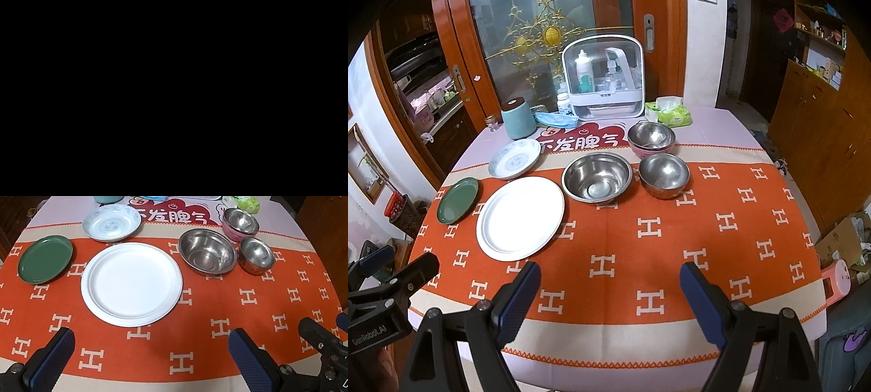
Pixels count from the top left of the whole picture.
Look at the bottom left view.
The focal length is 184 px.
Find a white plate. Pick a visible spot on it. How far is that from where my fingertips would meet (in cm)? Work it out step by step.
Where the fingertips would meet: at (149, 324), depth ≈ 13.1 cm
White plate: at (131, 284), depth ≈ 41.9 cm
Forward = object depth − fingertip depth = 41.9 − 13.1 = 28.8 cm
Right of the fingertips ≈ -4.2 cm
Down from the fingertips ≈ -1.8 cm
Distance = √(forward² + right² + down²) = √(28.8² + (-4.2)² + (-1.8)²) = 29.2 cm
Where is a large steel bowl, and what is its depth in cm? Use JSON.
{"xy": [206, 251], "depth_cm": 48.3}
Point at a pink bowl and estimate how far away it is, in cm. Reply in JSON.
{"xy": [235, 235], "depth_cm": 48.1}
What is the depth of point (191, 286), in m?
0.424
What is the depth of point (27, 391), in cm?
5.7
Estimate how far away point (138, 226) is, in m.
0.508
